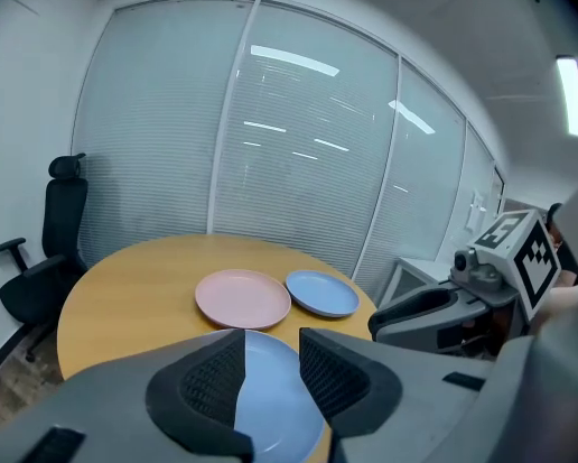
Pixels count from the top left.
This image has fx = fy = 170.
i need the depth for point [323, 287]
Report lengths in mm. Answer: about 595 mm
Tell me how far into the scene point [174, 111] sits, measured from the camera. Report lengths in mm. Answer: about 780 mm
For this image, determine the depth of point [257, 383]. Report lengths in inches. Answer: about 8.7 in
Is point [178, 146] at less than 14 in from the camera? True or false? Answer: false
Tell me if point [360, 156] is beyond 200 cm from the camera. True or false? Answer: false
